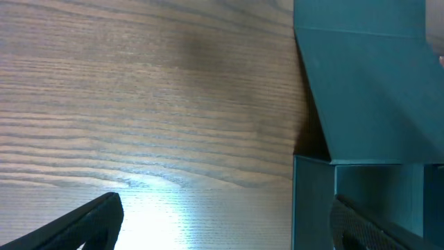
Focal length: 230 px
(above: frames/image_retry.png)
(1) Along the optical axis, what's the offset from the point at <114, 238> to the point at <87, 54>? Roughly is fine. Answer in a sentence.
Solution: The extra depth of the point at <87, 54> over the point at <114, 238> is 16cm.
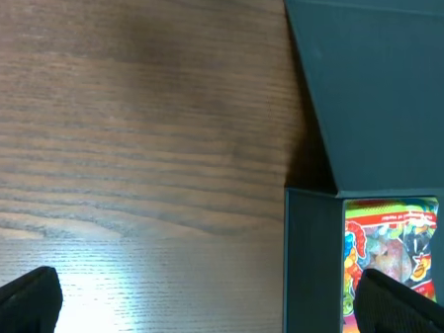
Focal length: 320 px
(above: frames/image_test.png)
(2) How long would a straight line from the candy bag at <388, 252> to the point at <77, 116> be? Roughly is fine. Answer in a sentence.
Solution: From the candy bag at <388, 252> to the point at <77, 116> it is 29cm.
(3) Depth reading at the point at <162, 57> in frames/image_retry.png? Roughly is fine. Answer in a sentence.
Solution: The image puts the point at <162, 57> in frames/image_retry.png at a depth of 27cm.
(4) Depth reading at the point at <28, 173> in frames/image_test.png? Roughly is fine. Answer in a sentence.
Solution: From the lens, the point at <28, 173> in frames/image_test.png is about 24cm away.
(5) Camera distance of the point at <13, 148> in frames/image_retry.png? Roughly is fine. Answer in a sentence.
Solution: The distance between the lens and the point at <13, 148> in frames/image_retry.png is 24cm.
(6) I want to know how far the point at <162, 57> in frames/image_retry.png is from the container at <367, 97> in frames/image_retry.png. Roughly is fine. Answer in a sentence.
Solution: Measured point to point, the point at <162, 57> in frames/image_retry.png and the container at <367, 97> in frames/image_retry.png are 24cm apart.
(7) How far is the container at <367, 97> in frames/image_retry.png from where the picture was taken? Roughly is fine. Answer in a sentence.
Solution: By my estimate, the container at <367, 97> in frames/image_retry.png is 25cm from the camera.
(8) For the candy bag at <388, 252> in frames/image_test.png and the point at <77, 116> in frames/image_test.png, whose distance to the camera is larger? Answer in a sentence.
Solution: Out of the candy bag at <388, 252> in frames/image_test.png and the point at <77, 116> in frames/image_test.png, the one further from the camera is the candy bag at <388, 252> in frames/image_test.png.
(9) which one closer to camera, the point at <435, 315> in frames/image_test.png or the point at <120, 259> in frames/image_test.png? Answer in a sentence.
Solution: Checking the point at <435, 315> in frames/image_test.png against the point at <120, 259> in frames/image_test.png, the one with less depth is the point at <435, 315> in frames/image_test.png.
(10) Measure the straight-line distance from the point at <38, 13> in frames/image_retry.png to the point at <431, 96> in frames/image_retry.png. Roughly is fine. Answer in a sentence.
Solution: The distance from the point at <38, 13> in frames/image_retry.png to the point at <431, 96> in frames/image_retry.png is 46cm.
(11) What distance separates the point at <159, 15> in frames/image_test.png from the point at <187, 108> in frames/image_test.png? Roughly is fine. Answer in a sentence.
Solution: A straight line from the point at <159, 15> in frames/image_test.png to the point at <187, 108> in frames/image_test.png would be 8cm long.
